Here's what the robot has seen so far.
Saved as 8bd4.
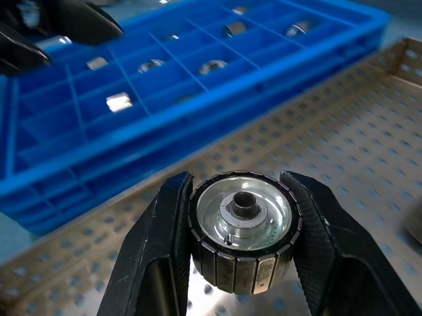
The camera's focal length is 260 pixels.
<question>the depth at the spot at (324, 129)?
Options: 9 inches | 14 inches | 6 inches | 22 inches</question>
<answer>9 inches</answer>
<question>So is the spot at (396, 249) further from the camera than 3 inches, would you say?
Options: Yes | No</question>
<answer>Yes</answer>
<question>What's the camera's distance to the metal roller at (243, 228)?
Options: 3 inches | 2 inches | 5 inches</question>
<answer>3 inches</answer>
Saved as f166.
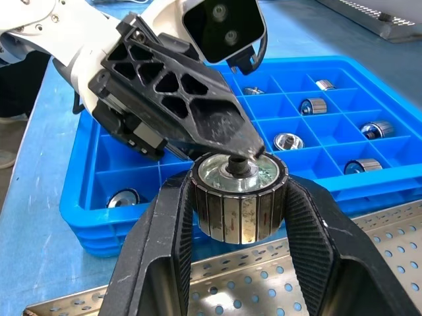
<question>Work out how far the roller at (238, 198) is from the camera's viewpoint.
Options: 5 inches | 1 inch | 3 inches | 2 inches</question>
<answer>3 inches</answer>
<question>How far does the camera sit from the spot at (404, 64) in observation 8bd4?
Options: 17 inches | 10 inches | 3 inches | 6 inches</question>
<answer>10 inches</answer>
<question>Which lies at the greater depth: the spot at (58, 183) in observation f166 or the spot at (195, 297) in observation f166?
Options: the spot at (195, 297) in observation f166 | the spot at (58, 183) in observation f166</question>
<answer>the spot at (58, 183) in observation f166</answer>
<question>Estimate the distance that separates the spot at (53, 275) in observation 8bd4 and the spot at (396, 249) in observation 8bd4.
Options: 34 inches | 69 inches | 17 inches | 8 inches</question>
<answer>8 inches</answer>
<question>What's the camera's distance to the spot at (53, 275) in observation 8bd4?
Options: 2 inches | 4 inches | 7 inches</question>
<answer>7 inches</answer>
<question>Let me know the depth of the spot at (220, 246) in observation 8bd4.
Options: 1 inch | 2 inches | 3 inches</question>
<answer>3 inches</answer>
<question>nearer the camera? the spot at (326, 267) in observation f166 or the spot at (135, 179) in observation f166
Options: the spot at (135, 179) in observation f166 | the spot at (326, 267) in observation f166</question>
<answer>the spot at (326, 267) in observation f166</answer>
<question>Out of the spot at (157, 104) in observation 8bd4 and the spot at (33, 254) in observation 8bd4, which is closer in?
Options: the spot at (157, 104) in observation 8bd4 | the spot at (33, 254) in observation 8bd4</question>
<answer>the spot at (33, 254) in observation 8bd4</answer>
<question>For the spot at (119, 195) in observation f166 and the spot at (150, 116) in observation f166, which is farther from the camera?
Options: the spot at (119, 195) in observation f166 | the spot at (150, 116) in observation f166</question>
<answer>the spot at (119, 195) in observation f166</answer>
